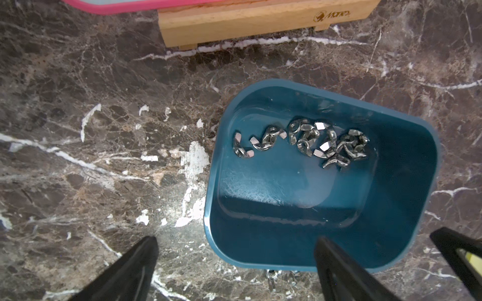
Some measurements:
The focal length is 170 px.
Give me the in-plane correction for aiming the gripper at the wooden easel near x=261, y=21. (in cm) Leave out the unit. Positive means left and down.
[-2.1, -11.4]
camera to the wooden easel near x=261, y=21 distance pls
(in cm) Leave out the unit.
13.6
